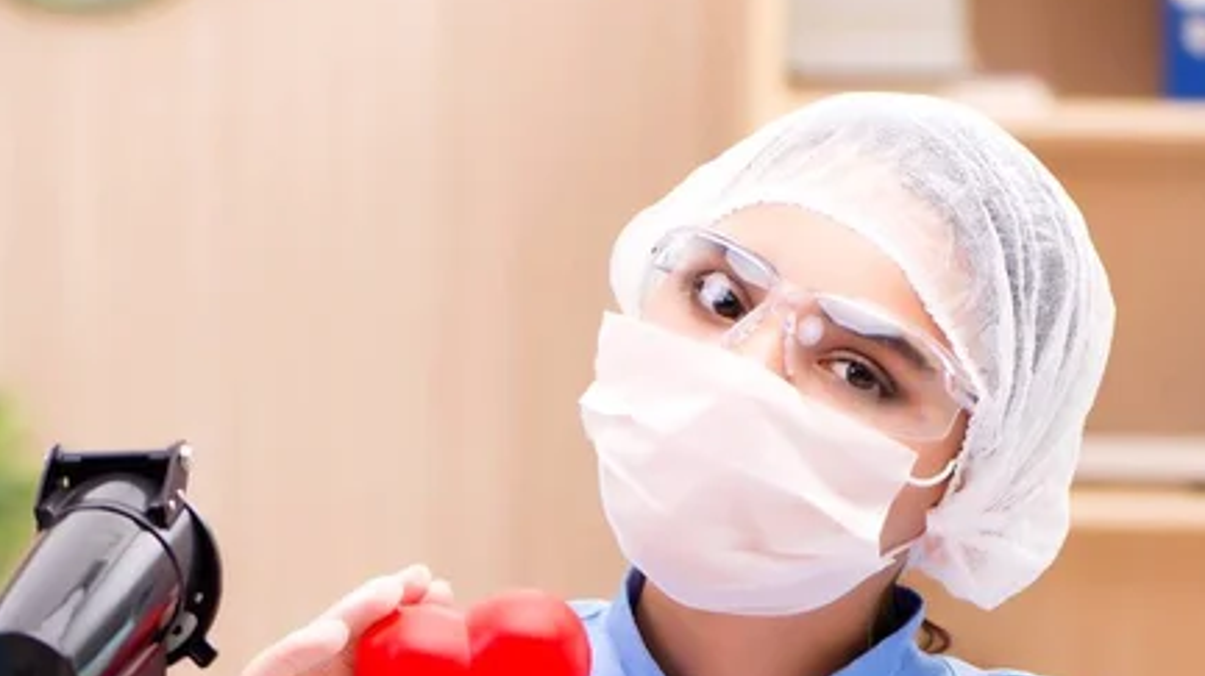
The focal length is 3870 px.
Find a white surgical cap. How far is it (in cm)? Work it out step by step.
Position in the image: (967, 287)
Edge pixels: (811, 104), (1067, 527)
Span in the image = √((1067 - 811)² + (527 - 104)²) = 494 px
Physical span ≈ 21.7 cm
Depth = focal length · physical span / span in the image = 3870 · 21.7 / 494 = 170.0 cm
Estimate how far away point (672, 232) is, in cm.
167.6
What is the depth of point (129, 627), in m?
1.34
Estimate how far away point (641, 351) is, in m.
1.66
